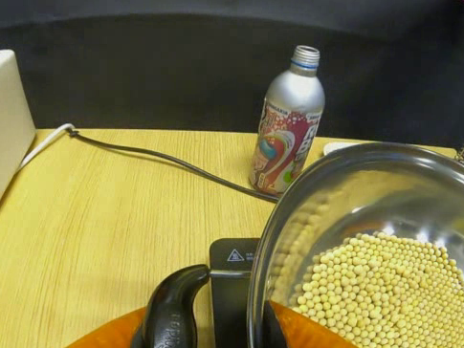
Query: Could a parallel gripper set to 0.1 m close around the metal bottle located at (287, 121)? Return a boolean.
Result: True
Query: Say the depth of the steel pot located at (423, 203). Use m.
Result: 0.213 m
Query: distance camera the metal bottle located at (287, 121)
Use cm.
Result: 27.5 cm
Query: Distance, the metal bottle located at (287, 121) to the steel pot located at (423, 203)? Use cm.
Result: 14.8 cm
